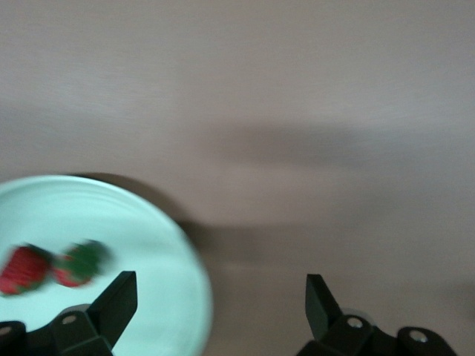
The forward distance from the fingertips along the tool axis to the mint-green plate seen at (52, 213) is 53 mm.
To aim directly at the mint-green plate, the end effector must shift, in its own camera frame, up.
The red strawberry seen at (25, 271) sits 146 mm from the gripper's fingertips.
Compared with the fingertips, the mint-green plate sits off to the side by 131 mm to the left.
